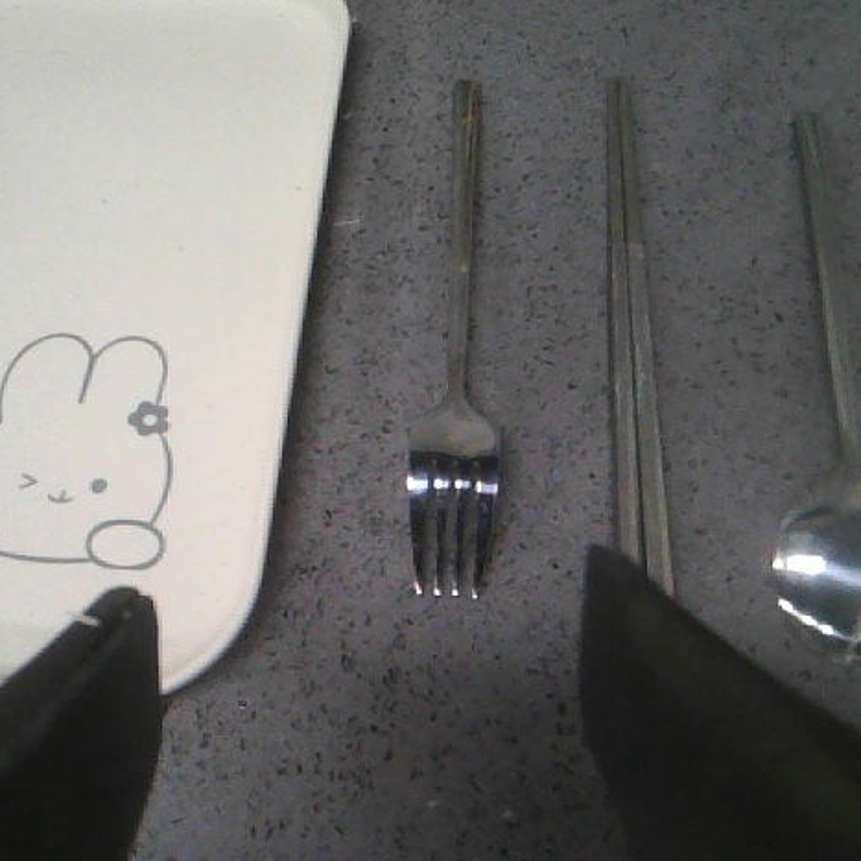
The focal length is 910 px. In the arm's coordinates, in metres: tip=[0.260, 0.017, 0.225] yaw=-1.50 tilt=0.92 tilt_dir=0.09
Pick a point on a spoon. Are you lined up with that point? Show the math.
Spoon: pixel (852, 548)
Going straight down, the gripper lands at: (396, 791)
Error right in the image ≈ 0.118 m
Error up in the image ≈ 0.055 m
Image right, in the arm's axes = (cos(yaw), sin(yaw)) = (cos(-1.50), sin(-1.50)) = (0.071, -0.997)
Image up, in the arm's axes = (-sin(yaw), cos(yaw)) = (0.997, 0.071)
Move = error right * image right + error up * image up = 0.118 * (0.071, -0.997) + 0.055 * (0.997, 0.071) = (0.063, -0.114) m
Target = tip + move = (0.260, 0.017) + (0.063, -0.114) = (0.323, -0.097) m
Length of the move = sqrt(0.063^2 + (-0.114)^2) = 0.130 m
Lined up (within 0.02 m)? 0.130 >= 0.02, so no
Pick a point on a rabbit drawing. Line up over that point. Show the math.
Rabbit drawing: pixel (65, 482)
Going straight down, the gripper lands at: (396, 791)
Error right in the image ≈ -0.088 m
Error up in the image ≈ 0.079 m
Image right, in the arm's axes = (cos(yaw), sin(yaw)) = (cos(-1.50), sin(-1.50)) = (0.071, -0.997)
Image up, in the arm's axes = (-sin(yaw), cos(yaw)) = (0.997, 0.071)
Move = error right * image right + error up * image up = -0.088 * (0.071, -0.997) + 0.079 * (0.997, 0.071) = (0.073, 0.093) m
Target = tip + move = (0.260, 0.017) + (0.073, 0.093) = (0.333, 0.110) m
Length of the move = sqrt(0.073^2 + 0.093^2) = 0.118 m
Lined up before moving (within 0.02 m)? 0.118 >= 0.02, so no
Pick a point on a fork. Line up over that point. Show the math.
Fork: pixel (450, 482)
Going straight down, the gripper lands at: (396, 791)
Error right in the image ≈ 0.018 m
Error up in the image ≈ 0.075 m
Image right, in the arm's axes = (cos(yaw), sin(yaw)) = (cos(-1.50), sin(-1.50)) = (0.071, -0.997)
Image up, in the arm's axes = (-sin(yaw), cos(yaw)) = (0.997, 0.071)
Move = error right * image right + error up * image up = 0.018 * (0.071, -0.997) + 0.075 * (0.997, 0.071) = (0.076, -0.013) m
Target = tip + move = (0.260, 0.017) + (0.076, -0.013) = (0.336, 0.004) m
Length of the move = sqrt(0.076^2 + (-0.013)^2) = 0.077 m
Lined up before moving (within 0.02 m)? 0.077 >= 0.02, so no
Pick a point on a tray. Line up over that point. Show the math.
Tray: pixel (50, 183)
Going straight down, the gripper lands at: (396, 791)
Error right in the image ≈ -0.108 m
Error up in the image ≈ 0.188 m
Image right, in the arm's axes = (cos(yaw), sin(yaw)) = (cos(-1.50), sin(-1.50)) = (0.071, -0.997)
Image up, in the arm's axes = (-sin(yaw), cos(yaw)) = (0.997, 0.071)
Move = error right * image right + error up * image up = -0.108 * (0.071, -0.997) + 0.188 * (0.997, 0.071) = (0.180, 0.121) m
Target = tip + move = (0.260, 0.017) + (0.180, 0.121) = (0.440, 0.138) m
Length of the move = sqrt(0.180^2 + 0.121^2) = 0.217 m
Lined up before moving (within 0.02 m)? 0.217 >= 0.02, so no
